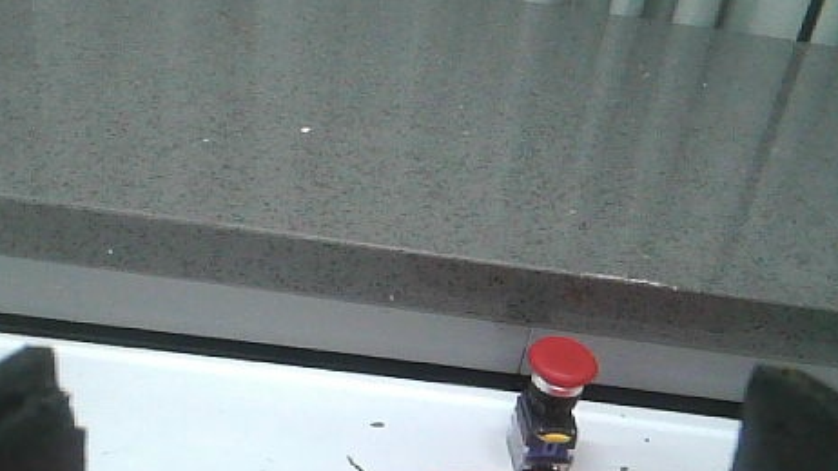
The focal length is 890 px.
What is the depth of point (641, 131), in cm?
76.4
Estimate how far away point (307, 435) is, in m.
0.51
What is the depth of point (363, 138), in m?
0.66
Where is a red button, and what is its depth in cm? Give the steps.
Position in the image: (561, 361)
Opposite edges: (530, 362), (597, 362)
Size in pixels = 597 - 530 = 67 px
Actual size: about 3.7 cm
Distance from the camera = focal length * actual size / size in pixels = 890 * 3.7 / 67 = 49.1 cm
